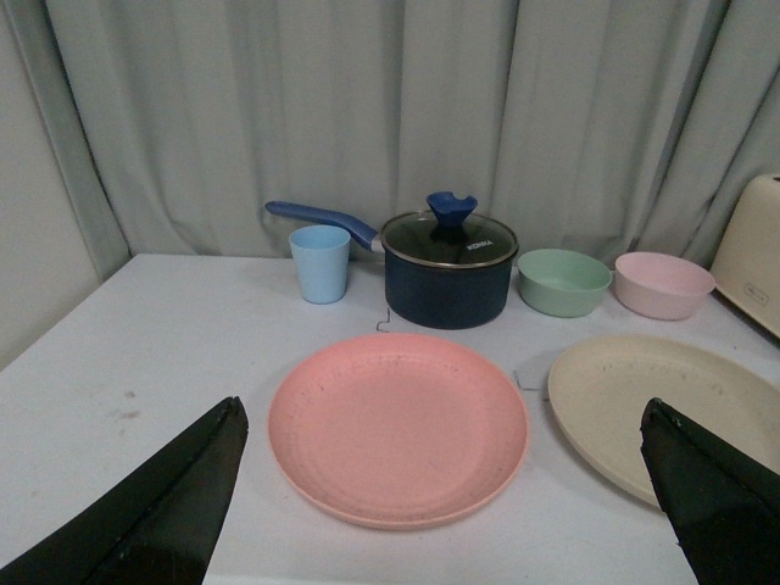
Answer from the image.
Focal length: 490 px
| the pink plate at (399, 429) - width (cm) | 22 |
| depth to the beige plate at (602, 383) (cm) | 50 |
